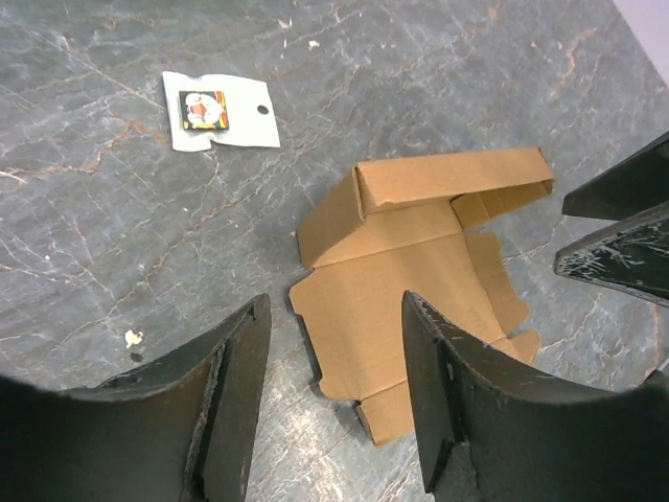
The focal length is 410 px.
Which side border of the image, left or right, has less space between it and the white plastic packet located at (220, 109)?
left
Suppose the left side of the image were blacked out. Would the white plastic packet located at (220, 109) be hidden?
yes
